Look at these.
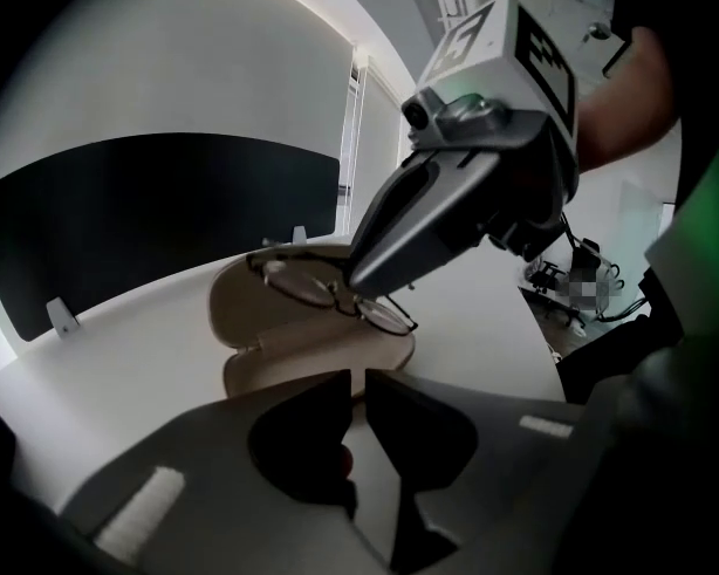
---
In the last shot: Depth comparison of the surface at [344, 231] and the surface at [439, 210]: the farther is the surface at [344, 231].
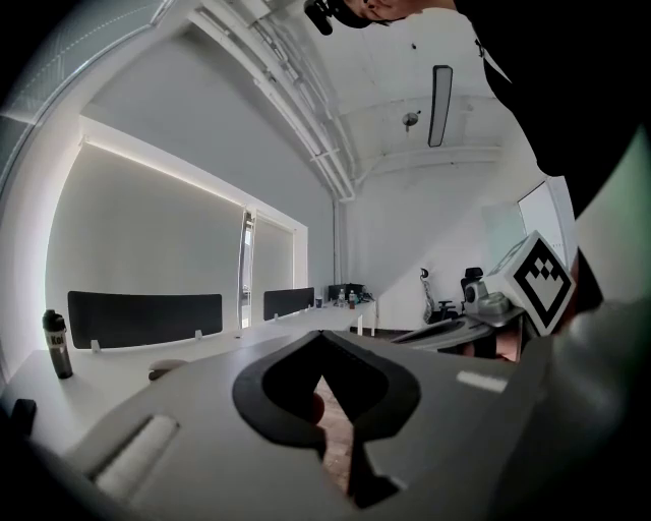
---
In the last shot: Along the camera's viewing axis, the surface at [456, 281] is 2.225 m out.
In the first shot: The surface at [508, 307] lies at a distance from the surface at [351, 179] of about 0.945 m.
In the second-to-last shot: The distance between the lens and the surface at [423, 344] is 0.194 m.
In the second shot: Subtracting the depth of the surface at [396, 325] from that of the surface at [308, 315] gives -1.190 m.
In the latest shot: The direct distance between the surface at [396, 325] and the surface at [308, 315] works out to 2.050 m.
